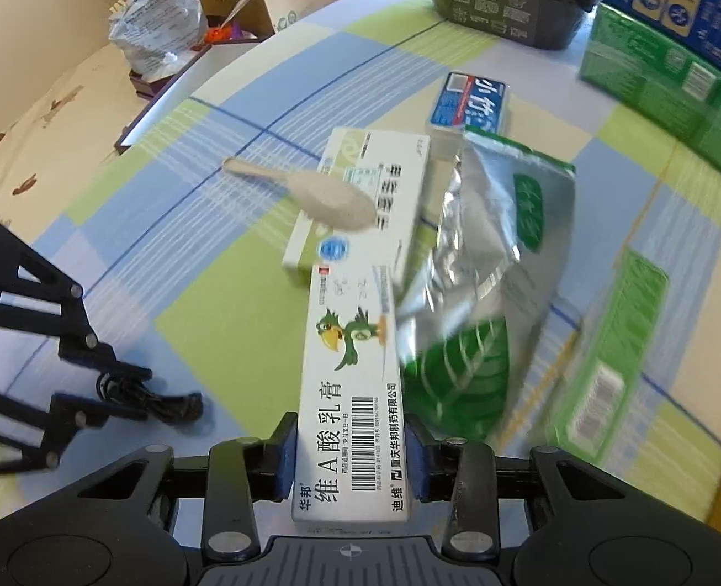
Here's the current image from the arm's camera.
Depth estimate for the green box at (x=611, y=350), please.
16.6 cm
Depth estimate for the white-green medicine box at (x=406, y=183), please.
25.8 cm
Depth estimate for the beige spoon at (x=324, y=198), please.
24.6 cm
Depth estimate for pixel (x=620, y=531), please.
4.9 cm
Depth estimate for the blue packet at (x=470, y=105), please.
28.1 cm
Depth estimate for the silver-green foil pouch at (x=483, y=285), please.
20.0 cm
